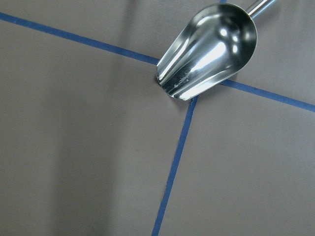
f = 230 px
> How far off is the metal scoop near (211, 49) from whoever took this picture? A rough figure will do.
32 cm
> Can you estimate how far the spot at pixel (275, 118) is from the spot at pixel (240, 51)? A rough figure will do.
12 cm
> Is the spot at pixel (151, 88) less than 20 cm out from the lens? Yes or no?
no
> please estimate depth for the spot at pixel (207, 36)
A rough figure will do.
32 cm
> What is the depth value of the spot at pixel (240, 51)? A rough figure will do.
32 cm
> depth of the spot at pixel (208, 120)
A rough figure will do.
35 cm
> Give the depth of the spot at pixel (77, 183) relative to the camera. A rough figure will do.
35 cm
